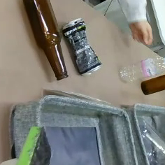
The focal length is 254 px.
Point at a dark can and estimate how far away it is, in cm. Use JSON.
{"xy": [81, 45], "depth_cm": 59.2}
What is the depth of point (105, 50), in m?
0.768
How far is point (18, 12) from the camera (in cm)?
49.6
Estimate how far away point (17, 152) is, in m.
0.352
